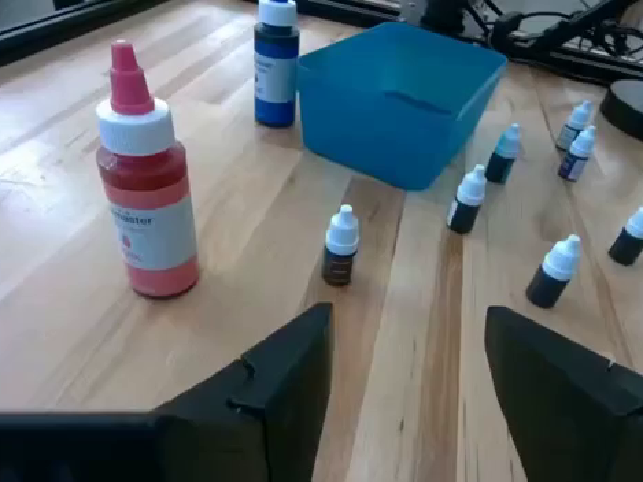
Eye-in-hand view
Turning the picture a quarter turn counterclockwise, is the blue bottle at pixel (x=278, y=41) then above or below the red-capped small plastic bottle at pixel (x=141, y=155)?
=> Above.
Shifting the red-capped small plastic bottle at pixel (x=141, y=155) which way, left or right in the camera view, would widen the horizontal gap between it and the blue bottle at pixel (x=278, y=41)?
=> Left.
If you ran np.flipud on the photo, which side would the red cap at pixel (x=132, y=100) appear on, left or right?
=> Left.
